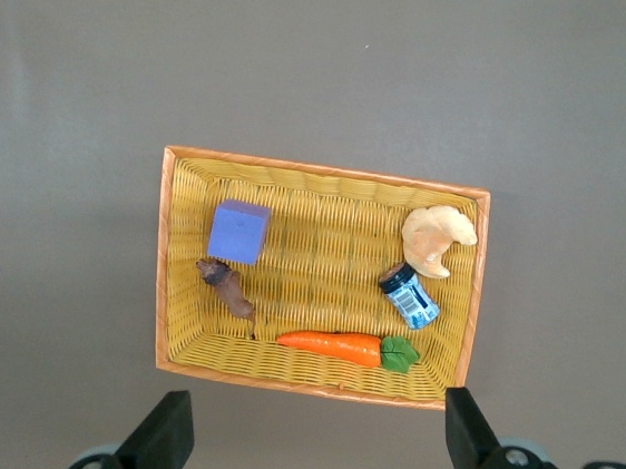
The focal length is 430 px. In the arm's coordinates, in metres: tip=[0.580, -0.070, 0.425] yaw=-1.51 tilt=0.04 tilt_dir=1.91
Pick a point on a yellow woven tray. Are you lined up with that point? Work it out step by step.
Yellow woven tray: pixel (332, 241)
Where the gripper would land: (350, 242)
Gap right in the picture ≈ -0.025 m
Gap up in the picture ≈ 0.003 m
Picture right, in the arm's axes = (cos(yaw), sin(yaw)) = (cos(-1.51), sin(-1.51)) = (0.061, -0.998)
Picture up, in the arm's axes = (-sin(yaw), cos(yaw)) = (0.998, 0.061)
Move = gap right × picture right + gap up × picture up = -0.025 × (0.061, -0.998) + 0.003 × (0.998, 0.061) = (0.001, 0.025) m
New position = tip + move = (0.580, -0.070) + (0.001, 0.025) = (0.581, -0.045) m
Distance to move = √(0.001² + 0.025²) = 0.025 m
Lined up (within 0.02 m)? 0.025 ≥ 0.02, so no
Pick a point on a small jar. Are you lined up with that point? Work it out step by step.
Small jar: pixel (399, 283)
Where the gripper would land: (350, 242)
Gap right in the picture ≈ 0.062 m
Gap up in the picture ≈ -0.048 m
Picture right, in the arm's axes = (cos(yaw), sin(yaw)) = (cos(-1.51), sin(-1.51)) = (0.061, -0.998)
Picture up, in the arm's axes = (-sin(yaw), cos(yaw)) = (0.998, 0.061)
Move = gap right × picture right + gap up × picture up = 0.062 × (0.061, -0.998) + (-0.048) × (0.998, 0.061) = (-0.044, -0.065) m
New position = tip + move = (0.580, -0.070) + (-0.044, -0.065) = (0.536, -0.135) m
Distance to move = √((-0.044)² + (-0.065)²) = 0.078 m
Lined up (within 0.02 m)? 0.078 ≥ 0.02, so no
